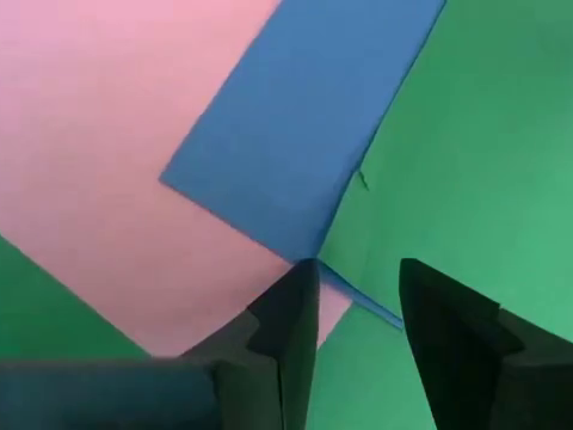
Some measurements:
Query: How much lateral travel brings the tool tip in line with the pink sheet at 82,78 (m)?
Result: 0.065m left
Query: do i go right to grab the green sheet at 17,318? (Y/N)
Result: N
